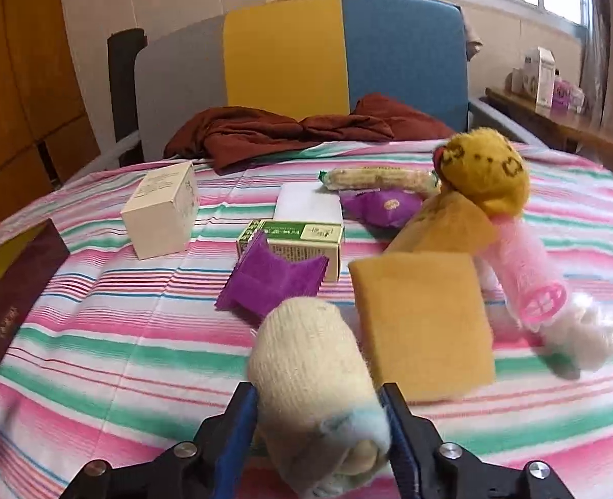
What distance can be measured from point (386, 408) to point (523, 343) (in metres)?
0.124

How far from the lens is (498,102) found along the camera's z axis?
93.8 centimetres

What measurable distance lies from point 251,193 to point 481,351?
0.937 ft

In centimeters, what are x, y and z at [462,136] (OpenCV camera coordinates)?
(8.8, -6.9, 15.9)

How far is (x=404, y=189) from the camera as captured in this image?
261 mm

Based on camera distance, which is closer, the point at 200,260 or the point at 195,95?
the point at 200,260

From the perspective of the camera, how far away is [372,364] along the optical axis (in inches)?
5.04

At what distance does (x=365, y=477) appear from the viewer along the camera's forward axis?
82mm

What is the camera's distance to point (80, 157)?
1193 mm

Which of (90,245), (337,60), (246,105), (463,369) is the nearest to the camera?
(463,369)

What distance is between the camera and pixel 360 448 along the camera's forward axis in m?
0.076

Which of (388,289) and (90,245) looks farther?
(90,245)

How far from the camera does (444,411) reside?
128 mm

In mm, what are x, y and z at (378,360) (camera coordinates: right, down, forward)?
(31, 47, 126)

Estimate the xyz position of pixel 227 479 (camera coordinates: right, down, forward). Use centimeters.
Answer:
(-2.2, 5.9, 6.4)

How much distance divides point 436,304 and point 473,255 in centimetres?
5.6

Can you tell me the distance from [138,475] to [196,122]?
1.734 ft

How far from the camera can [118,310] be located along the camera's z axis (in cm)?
21.0

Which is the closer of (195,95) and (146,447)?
(146,447)

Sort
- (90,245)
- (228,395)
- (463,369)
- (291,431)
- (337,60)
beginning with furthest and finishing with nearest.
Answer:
(337,60) > (90,245) > (228,395) > (463,369) > (291,431)

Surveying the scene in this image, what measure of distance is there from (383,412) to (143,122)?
1224 mm

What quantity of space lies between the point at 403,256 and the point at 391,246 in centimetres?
7.0

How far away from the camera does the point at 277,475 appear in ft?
0.362
